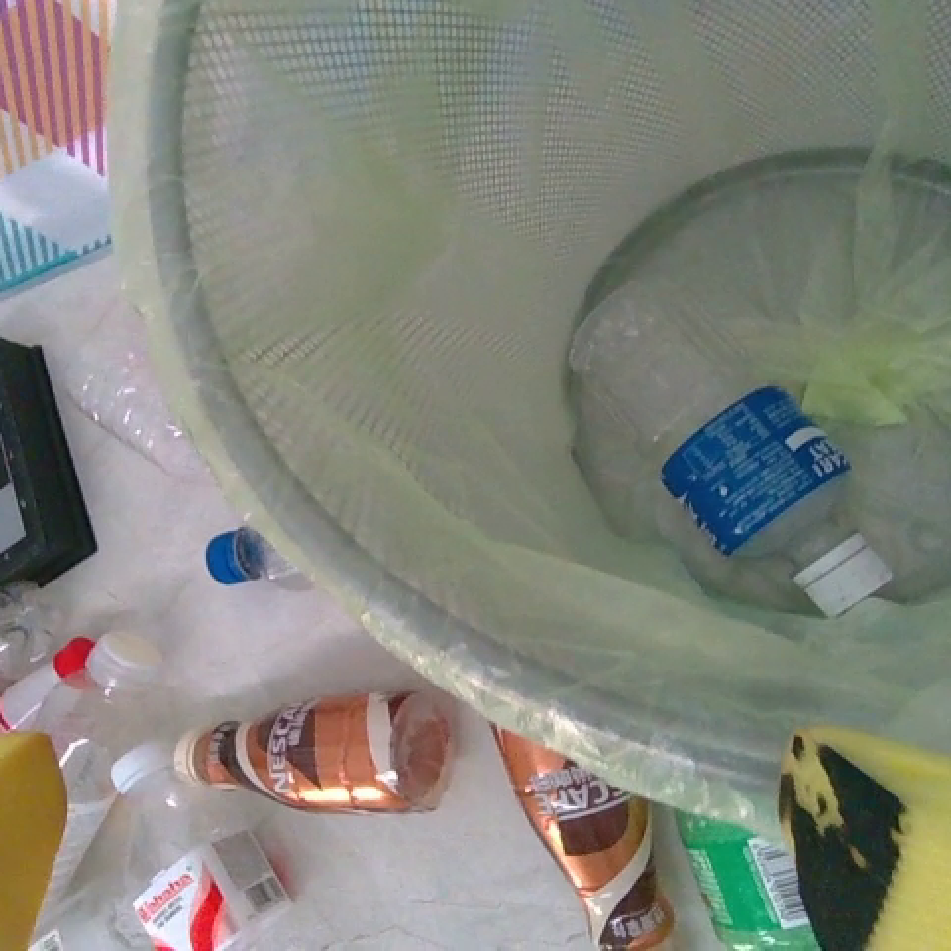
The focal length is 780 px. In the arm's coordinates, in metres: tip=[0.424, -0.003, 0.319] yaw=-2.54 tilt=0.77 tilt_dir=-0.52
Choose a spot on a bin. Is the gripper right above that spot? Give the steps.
Bin: at (236, 476)
Going straight down, the gripper lands at: (488, 747)
Gap right in the image: about -0.042 m
Gap up in the image: about 0.045 m
Image right, in the arm's axes = (cos(yaw), sin(yaw)) = (cos(-2.54), sin(-2.54)) = (-0.824, -0.566)
Image up, in the arm's axes = (-sin(yaw), cos(yaw)) = (0.566, -0.824)
Move = gap right * image right + gap up * image up = -0.042 * (-0.824, -0.566) + 0.045 * (0.566, -0.824) = (0.060, -0.013) m
Goal = tip + move = (0.424, -0.003) + (0.060, -0.013) = (0.484, -0.016) m
Length of the move = sqrt(0.060^2 + (-0.013)^2) = 0.061 m
Lined up (within 0.02 m)? 0.061 >= 0.02, so no
